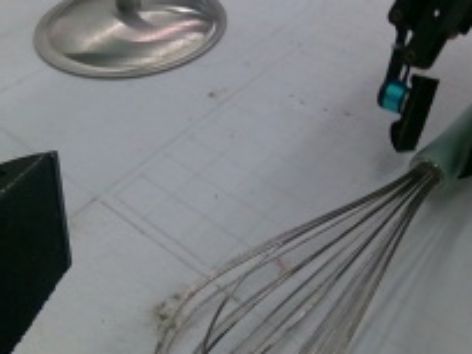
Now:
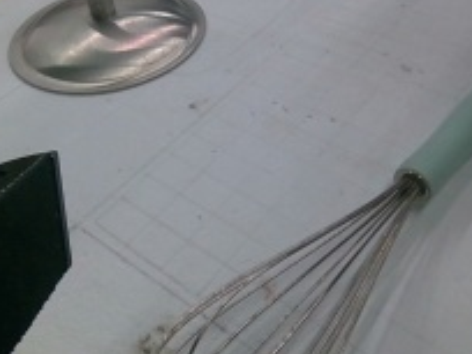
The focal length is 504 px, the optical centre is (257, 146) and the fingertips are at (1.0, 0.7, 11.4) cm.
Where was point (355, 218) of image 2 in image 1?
[368, 204]
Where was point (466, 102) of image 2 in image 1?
out of view
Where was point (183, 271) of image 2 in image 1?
[199, 245]
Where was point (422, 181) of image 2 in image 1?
[437, 170]
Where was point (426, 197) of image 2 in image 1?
[439, 186]
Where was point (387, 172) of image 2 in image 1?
[400, 162]
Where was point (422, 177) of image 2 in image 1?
[437, 165]
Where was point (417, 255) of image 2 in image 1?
[429, 241]
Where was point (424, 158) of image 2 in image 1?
[438, 150]
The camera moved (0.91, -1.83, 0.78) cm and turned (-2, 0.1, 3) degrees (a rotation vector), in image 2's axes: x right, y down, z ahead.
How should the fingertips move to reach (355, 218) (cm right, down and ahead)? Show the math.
Same point in image 1: (368, 204)
Lens distortion: small
Corrected for the turn = (368, 204) rotated by (2, -0.1, -3) degrees = (369, 180)
Parallax in y = 180 - 218 = -38 px
Pixels from centre = 180 - 146 = 34 px
Depth = (focal length × move down - pixels from centre × move ahead) / parallax = (504 × (-1.83) - 34 × 0.78) / (-38) = (-922.32 - 26.52) / (-38) = -948.84 / (-38) = 25.0 cm
Right of the camera = (x - centre x) × depth / focal length = (355 - 257) × 25.0 / 504 = 4.9 cm
Down from the camera = (y - centre y) × depth / focal length = (218 - 146) × 25.0 / 504 = 3.6 cm
From the fingertips = (right, down, depth) - fingertips = (4.9, 3.6, 25.0) - (1.0, 0.7, 11.4) = (3.9, 2.9, 13.6) cm
Is that point where the fingertips would close? no
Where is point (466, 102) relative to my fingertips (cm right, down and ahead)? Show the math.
Same point in image 1: out of view, so can't triangulate
Depth by eye ≈ 29.2 cm
Right of the camera = (x - centre x) × depth / focal length = (466 - 257) × 29.2 / 504 = 12.1 cm
Down from the camera = (y - centre y) × depth / focal length = (102 - 146) × 29.2 / 504 = -2.5 cm
From the fingertips = (right, down, depth) - fingertips = (12.1, -2.5, 29.2) - (1.0, 0.7, 11.4) = (11.1, -3.2, 17.8) cm
Is that point where the fingertips would close? no
